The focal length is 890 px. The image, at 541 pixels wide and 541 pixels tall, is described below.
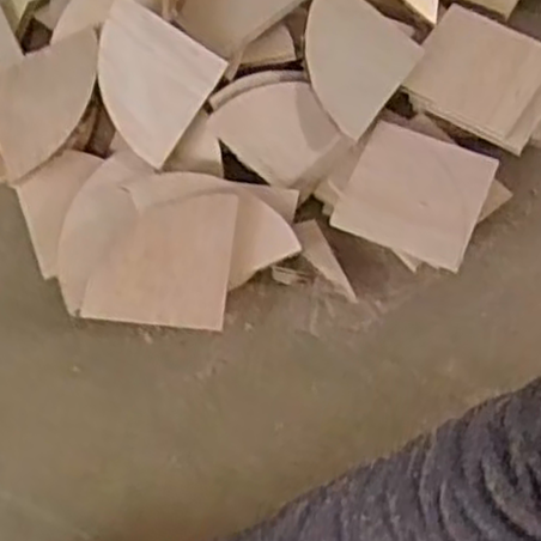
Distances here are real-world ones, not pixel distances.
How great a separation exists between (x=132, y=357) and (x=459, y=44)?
0.352 m

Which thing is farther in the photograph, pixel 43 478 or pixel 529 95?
pixel 529 95

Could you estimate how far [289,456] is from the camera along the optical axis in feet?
2.022

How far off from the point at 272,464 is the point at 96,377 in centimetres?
14.2

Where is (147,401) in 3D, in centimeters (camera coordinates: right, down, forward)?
(-8.4, 8.9, 64.5)

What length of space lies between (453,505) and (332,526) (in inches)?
2.83

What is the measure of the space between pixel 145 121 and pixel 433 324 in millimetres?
263

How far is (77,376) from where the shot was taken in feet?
2.165

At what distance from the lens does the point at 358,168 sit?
2.206ft

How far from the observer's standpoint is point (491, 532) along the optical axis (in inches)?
16.33

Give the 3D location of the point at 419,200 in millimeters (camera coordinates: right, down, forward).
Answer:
(112, -53, 661)

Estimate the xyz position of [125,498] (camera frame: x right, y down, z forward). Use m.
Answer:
(-0.093, 0.147, 0.614)

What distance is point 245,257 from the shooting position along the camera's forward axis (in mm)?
667

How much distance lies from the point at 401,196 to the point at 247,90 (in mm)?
145

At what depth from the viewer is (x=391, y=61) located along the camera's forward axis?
0.701 meters

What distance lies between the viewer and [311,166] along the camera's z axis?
27.30 inches

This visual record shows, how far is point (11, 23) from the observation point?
0.777 m

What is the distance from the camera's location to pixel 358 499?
0.461m

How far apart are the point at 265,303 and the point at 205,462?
0.121 meters

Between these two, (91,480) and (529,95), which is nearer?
(91,480)
